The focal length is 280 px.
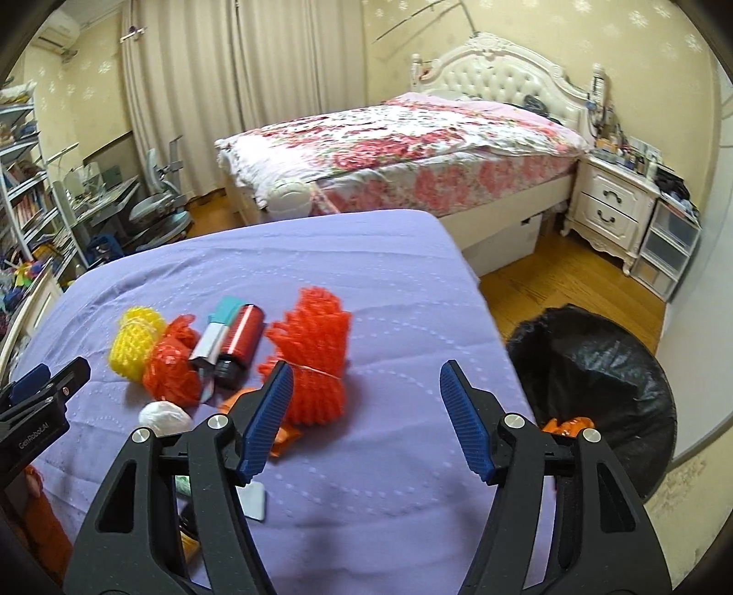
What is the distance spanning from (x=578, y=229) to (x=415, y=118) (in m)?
1.178

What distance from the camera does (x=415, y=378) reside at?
18.2 cm

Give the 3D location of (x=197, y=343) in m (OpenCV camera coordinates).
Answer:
(-0.137, 0.039, 0.195)

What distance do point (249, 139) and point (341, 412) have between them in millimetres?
1305

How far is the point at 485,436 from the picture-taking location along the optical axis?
2.76 inches

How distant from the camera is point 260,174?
0.603 m

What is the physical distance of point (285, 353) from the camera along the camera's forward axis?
0.146 metres

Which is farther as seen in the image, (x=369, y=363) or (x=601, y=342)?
(x=601, y=342)

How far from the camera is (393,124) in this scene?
100.1cm

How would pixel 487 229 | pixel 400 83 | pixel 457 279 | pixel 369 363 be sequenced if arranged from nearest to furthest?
pixel 369 363 < pixel 457 279 < pixel 487 229 < pixel 400 83

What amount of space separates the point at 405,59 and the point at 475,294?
3262 mm

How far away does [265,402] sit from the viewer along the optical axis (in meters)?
0.088

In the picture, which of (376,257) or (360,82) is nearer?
(376,257)

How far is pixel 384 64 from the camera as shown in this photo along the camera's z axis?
2479mm

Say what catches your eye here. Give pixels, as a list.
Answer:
- bin (609, 366)

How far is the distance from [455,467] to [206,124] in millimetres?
2964

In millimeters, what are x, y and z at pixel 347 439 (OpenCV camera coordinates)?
(-12, 87, 154)

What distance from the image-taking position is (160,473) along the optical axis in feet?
0.183
